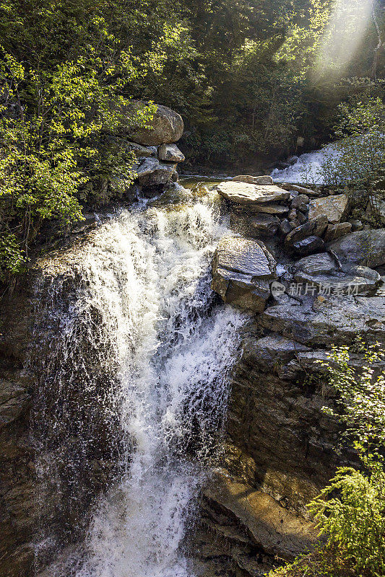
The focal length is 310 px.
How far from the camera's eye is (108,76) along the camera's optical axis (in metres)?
8.22

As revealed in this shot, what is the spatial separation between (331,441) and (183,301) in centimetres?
356

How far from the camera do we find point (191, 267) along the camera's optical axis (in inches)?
268

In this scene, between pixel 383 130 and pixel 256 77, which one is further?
pixel 256 77

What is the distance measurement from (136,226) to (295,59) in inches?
449

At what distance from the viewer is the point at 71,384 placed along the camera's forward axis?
5.50 m

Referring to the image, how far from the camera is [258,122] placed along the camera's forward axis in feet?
45.9

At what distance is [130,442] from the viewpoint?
5605mm

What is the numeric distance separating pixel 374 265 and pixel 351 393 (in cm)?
340

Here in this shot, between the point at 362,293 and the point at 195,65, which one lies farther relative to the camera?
the point at 195,65

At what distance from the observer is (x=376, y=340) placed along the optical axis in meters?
4.95

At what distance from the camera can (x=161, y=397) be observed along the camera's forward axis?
589cm

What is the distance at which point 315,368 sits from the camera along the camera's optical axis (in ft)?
16.4

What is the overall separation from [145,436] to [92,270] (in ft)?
10.8

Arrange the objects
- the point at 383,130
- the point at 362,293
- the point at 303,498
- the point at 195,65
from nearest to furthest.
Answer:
the point at 303,498 < the point at 362,293 < the point at 383,130 < the point at 195,65

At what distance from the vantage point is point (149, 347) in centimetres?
609

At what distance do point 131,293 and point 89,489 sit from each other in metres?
3.61

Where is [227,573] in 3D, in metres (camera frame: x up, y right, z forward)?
(-4.39, 0.53, 4.71)

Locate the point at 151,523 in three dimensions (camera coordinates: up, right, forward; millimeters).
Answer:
(-4044, -706, 5262)

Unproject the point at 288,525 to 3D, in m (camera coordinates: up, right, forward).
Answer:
(-3.71, 1.50, 4.80)

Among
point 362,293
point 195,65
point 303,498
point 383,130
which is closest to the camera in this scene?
point 303,498

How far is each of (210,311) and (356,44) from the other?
1434 cm

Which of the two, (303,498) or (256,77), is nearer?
(303,498)
